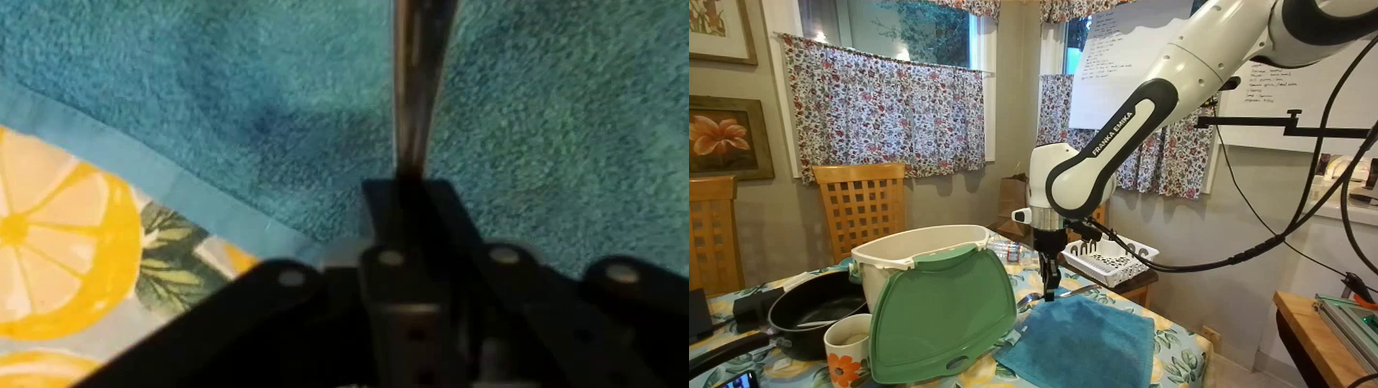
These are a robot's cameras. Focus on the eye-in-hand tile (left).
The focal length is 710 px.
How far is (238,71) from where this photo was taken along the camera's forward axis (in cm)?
21.1

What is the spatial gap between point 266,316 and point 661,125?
0.182 meters

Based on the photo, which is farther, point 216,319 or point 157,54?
point 157,54

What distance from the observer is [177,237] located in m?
0.234

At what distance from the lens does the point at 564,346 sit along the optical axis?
100mm

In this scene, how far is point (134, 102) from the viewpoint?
21.2cm

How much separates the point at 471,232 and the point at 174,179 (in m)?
0.114

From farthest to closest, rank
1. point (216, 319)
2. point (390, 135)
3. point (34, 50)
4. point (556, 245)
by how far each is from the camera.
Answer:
point (556, 245) → point (390, 135) → point (34, 50) → point (216, 319)

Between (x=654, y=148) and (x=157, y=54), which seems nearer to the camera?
(x=157, y=54)

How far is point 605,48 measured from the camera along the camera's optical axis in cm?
23.0

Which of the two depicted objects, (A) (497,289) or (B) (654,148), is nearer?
(A) (497,289)

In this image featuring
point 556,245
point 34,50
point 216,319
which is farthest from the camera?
point 556,245

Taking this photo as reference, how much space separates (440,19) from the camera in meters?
0.140

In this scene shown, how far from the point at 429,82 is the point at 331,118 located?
7.6 cm

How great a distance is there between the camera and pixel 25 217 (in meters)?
0.222

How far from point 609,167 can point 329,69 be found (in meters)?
0.101

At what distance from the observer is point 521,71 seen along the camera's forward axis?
9.01 inches

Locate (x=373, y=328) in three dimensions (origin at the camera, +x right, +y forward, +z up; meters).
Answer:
(0.004, 0.103, -0.019)

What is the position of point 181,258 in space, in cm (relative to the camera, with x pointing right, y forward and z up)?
(-5.5, 23.7, -2.2)

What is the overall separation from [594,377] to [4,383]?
0.215 m

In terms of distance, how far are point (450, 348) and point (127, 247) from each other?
0.158 m

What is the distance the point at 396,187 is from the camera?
0.163 meters

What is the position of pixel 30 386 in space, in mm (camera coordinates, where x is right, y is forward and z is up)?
(-110, 245, -67)
